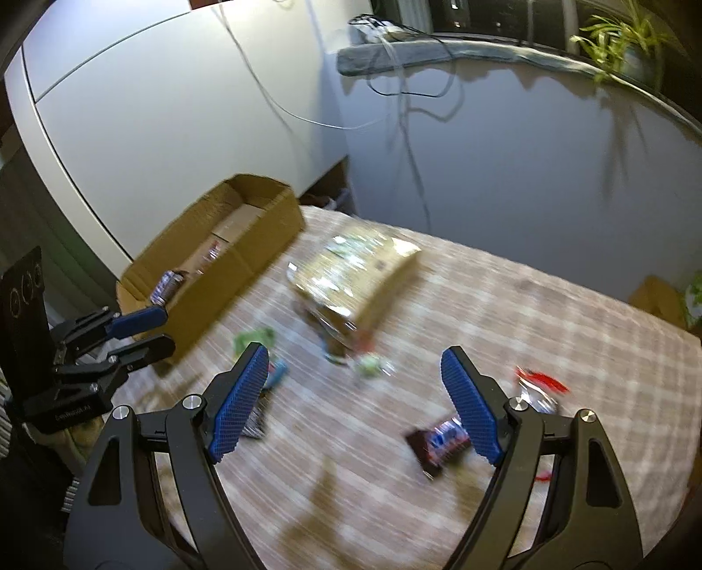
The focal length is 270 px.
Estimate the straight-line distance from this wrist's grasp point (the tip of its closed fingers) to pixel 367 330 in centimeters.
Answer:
9.2

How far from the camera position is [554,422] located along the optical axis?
0.198 ft

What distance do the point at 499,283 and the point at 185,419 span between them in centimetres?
26.5

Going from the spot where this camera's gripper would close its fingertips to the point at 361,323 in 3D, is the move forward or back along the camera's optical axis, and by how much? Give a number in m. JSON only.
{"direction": "forward", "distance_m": 0.082}

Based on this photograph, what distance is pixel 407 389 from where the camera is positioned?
7.85 inches

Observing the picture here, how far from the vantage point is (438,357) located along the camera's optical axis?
0.210m

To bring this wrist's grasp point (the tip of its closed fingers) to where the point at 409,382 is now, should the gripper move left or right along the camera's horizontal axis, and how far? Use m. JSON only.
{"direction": "right", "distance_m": 0.045}

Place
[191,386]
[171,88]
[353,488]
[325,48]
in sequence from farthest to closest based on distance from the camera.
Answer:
[325,48] → [171,88] → [191,386] → [353,488]

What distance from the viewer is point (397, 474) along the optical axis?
157 mm

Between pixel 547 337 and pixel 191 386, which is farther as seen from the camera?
pixel 191 386

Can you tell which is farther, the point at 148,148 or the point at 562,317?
the point at 148,148

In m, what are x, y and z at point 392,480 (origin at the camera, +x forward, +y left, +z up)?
(0.154, -0.029, -0.148)

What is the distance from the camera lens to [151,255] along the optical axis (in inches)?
12.90

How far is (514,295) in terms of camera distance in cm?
22.6

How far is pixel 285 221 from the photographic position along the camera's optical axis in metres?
0.315

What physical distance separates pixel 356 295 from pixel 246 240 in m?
0.144

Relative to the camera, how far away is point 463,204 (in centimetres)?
67.0

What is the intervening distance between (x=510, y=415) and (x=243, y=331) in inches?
10.31

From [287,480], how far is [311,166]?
0.669m

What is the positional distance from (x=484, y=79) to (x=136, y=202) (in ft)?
2.270

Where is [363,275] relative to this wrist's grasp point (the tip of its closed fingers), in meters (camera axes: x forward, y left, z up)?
(0.097, -0.008, 0.038)

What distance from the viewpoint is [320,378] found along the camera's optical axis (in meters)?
0.220

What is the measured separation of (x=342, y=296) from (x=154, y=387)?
0.832 feet

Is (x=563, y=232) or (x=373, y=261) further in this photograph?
(x=563, y=232)

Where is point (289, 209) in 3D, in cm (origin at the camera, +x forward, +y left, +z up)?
(31.4, 7.6, 8.1)

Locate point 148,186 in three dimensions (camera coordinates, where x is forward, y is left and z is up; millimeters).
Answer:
(339, 340, 151)

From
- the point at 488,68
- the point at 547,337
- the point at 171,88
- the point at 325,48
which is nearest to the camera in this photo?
the point at 547,337
